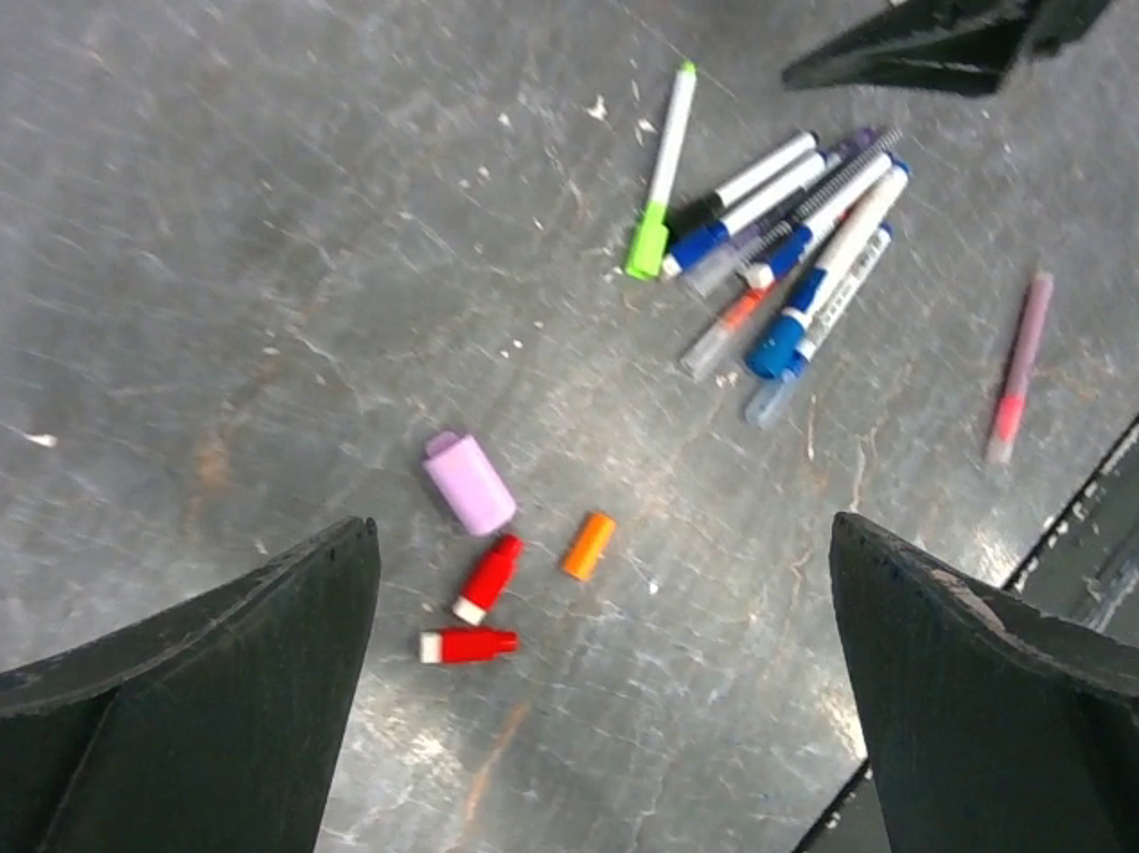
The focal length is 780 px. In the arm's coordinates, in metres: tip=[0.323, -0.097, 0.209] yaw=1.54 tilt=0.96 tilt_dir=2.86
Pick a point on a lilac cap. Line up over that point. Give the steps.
Lilac cap: pixel (457, 466)
Going straight down, the gripper lands at: (460, 492)
Offset right in the picture ≈ -0.001 m
Offset up in the picture ≈ 0.011 m
Picture right, in the arm's axes = (cos(yaw), sin(yaw)) = (cos(1.54), sin(1.54)) = (0.031, 1.000)
Picture up, in the arm's axes = (-sin(yaw), cos(yaw)) = (-1.000, 0.031)
Move = offset right × picture right + offset up × picture up = -0.001 × (0.031, 1.000) + 0.011 × (-1.000, 0.031) = (-0.011, -0.001) m
Goal = tip + move = (0.323, -0.097) + (-0.011, -0.001) = (0.312, -0.098) m
Length of the move = √((-0.011)² + (-0.001)²) = 0.011 m
Lined up before the move (within 0.02 m)? 0.011 < 0.02, so yes
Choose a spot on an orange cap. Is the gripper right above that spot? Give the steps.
Orange cap: pixel (595, 534)
Going straight down, the gripper lands at: (460, 492)
Offset right in the picture ≈ 0.063 m
Offset up in the picture ≈ -0.021 m
Picture right, in the arm's axes = (cos(yaw), sin(yaw)) = (cos(1.54), sin(1.54)) = (0.031, 1.000)
Picture up, in the arm's axes = (-sin(yaw), cos(yaw)) = (-1.000, 0.031)
Move = offset right × picture right + offset up × picture up = 0.063 × (0.031, 1.000) + (-0.021) × (-1.000, 0.031) = (0.023, 0.062) m
Goal = tip + move = (0.323, -0.097) + (0.023, 0.062) = (0.346, -0.035) m
Length of the move = √(0.023² + 0.062²) = 0.066 m
Lined up (within 0.02 m)? 0.066 ≥ 0.02, so no
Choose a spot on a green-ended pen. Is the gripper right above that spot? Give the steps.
Green-ended pen: pixel (647, 243)
Going straight down, the gripper lands at: (460, 492)
Offset right in the picture ≈ 0.087 m
Offset up in the picture ≈ 0.113 m
Picture right, in the arm's axes = (cos(yaw), sin(yaw)) = (cos(1.54), sin(1.54)) = (0.031, 1.000)
Picture up, in the arm's axes = (-sin(yaw), cos(yaw)) = (-1.000, 0.031)
Move = offset right × picture right + offset up × picture up = 0.087 × (0.031, 1.000) + 0.113 × (-1.000, 0.031) = (-0.110, 0.091) m
Goal = tip + move = (0.323, -0.097) + (-0.110, 0.091) = (0.213, -0.006) m
Length of the move = √((-0.110)² + 0.091²) = 0.143 m
Lined up (within 0.02 m)? 0.143 ≥ 0.02, so no
